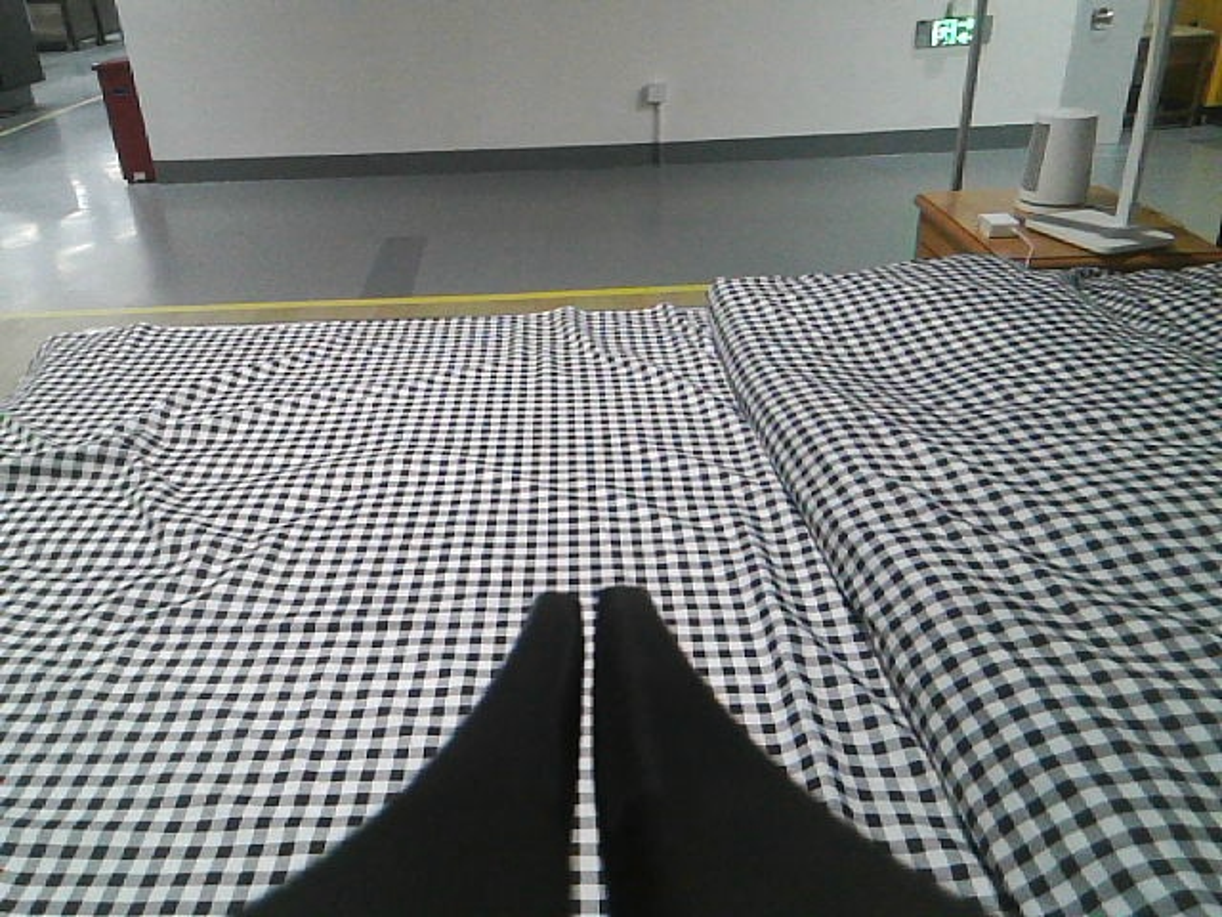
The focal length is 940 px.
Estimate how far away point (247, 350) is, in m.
1.381
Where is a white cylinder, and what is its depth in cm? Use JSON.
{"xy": [1058, 153], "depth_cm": 179.1}
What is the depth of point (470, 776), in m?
0.076
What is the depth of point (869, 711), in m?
0.698
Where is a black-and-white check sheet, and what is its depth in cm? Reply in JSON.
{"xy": [909, 497], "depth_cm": 83.4}
